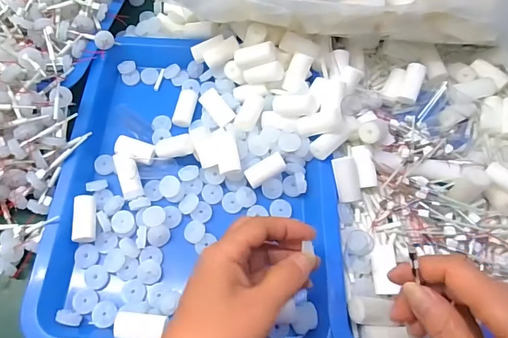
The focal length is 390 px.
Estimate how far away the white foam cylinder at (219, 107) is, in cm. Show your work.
Opposite edges: (204, 91), (229, 122)
Physical span ≈ 4.3 cm
Apparent span = √((229 − 204)² + (122 − 91)²) = 40 px
Distance from the camera = focal length × physical span / apparent span = 390 × 4.3 / 40 = 41.9 cm
